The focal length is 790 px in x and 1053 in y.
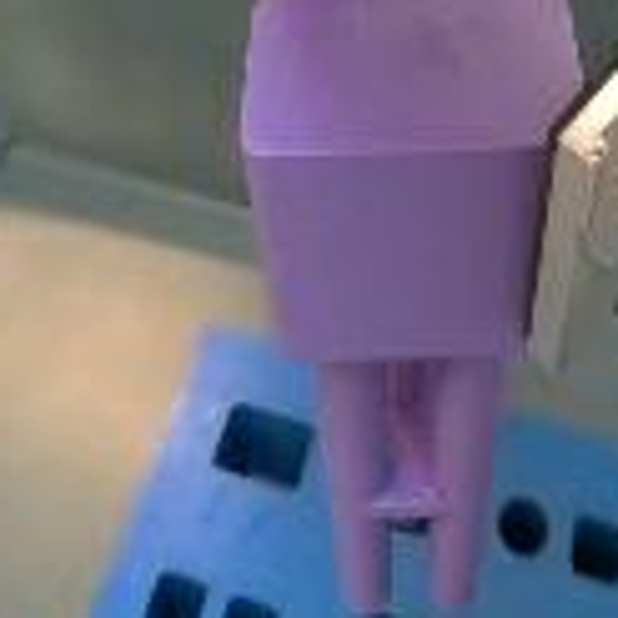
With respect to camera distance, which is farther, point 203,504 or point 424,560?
point 203,504

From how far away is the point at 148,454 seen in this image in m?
0.432

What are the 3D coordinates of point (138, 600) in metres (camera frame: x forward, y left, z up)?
(0.336, 0.071, -0.093)

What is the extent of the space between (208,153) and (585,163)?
1.385 feet

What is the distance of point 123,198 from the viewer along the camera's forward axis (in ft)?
1.733

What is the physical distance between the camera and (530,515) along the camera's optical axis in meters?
0.346

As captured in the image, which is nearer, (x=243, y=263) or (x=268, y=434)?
(x=268, y=434)

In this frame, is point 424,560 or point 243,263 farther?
point 243,263

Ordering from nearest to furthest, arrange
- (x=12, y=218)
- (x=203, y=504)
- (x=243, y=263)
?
(x=203, y=504), (x=243, y=263), (x=12, y=218)

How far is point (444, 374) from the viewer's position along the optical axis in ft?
0.524

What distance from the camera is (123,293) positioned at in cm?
48.9

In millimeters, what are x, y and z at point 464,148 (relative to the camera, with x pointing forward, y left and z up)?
(110, -22, 17)

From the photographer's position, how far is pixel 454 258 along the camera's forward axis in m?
0.123

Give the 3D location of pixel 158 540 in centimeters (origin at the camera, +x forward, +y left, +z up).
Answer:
(34.9, 6.5, -7.6)

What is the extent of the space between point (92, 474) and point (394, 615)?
18.6 centimetres

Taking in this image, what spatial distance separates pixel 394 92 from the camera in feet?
0.385

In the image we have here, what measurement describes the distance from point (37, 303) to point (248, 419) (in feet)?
0.573

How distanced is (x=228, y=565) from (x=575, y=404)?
20.3 centimetres

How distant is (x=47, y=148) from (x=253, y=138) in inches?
18.67

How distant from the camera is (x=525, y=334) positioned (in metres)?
0.132

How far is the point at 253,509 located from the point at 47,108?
11.40 inches

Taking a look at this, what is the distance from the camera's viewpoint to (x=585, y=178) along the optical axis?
10.1 cm

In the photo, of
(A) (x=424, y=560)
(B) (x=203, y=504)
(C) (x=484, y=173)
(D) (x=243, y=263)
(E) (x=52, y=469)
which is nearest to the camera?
(C) (x=484, y=173)
